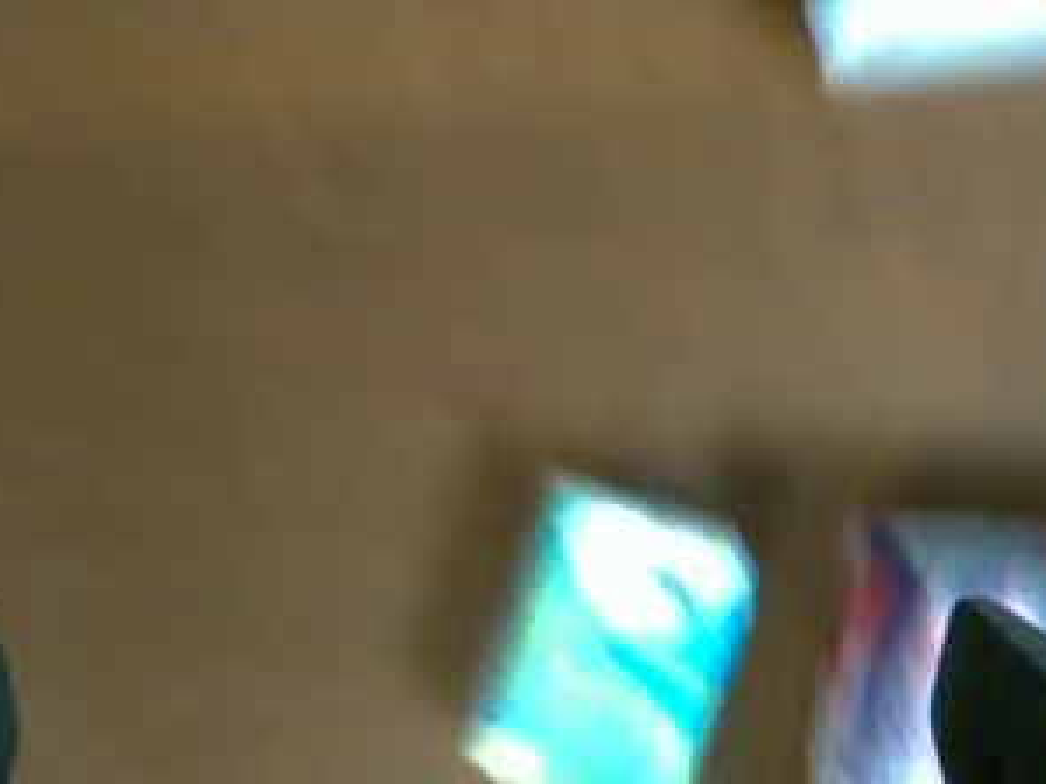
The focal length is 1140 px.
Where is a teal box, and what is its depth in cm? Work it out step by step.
Location: (631, 621)
Opposite edges: (513, 622), (722, 692)
Apparent span = sqrt((722 - 513)**2 + (692 - 622)**2) = 220 px
Physical span ~ 5.5 cm
Distance = focal length * physical span / apparent span = 1140 * 5.5 / 220 = 28.5 cm
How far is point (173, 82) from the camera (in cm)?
30.9
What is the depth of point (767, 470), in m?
0.311
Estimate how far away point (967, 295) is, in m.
0.317
